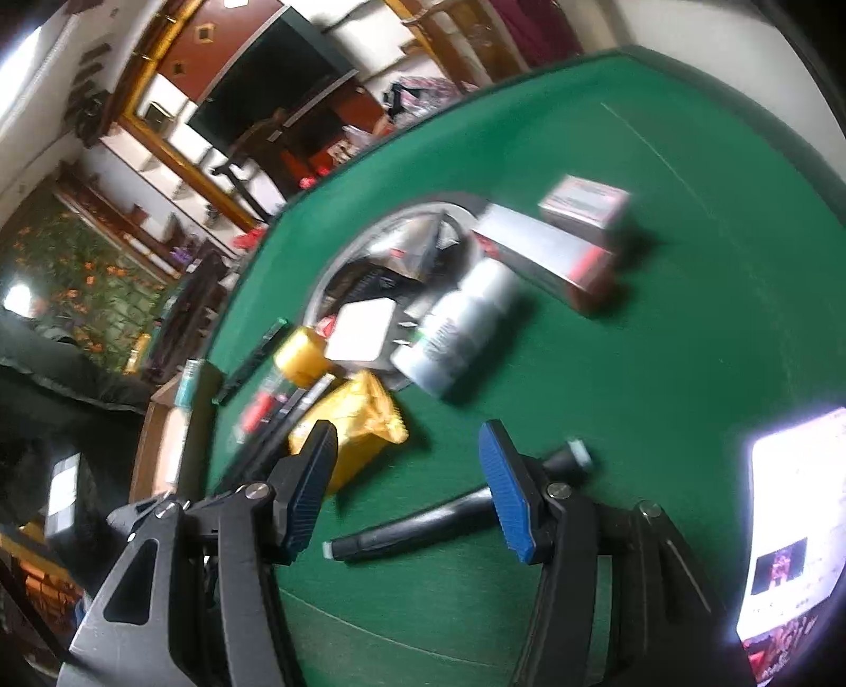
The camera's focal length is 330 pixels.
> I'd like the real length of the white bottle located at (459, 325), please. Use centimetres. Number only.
7.4
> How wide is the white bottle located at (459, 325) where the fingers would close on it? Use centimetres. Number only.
3.1
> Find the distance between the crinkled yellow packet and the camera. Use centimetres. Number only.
17.3
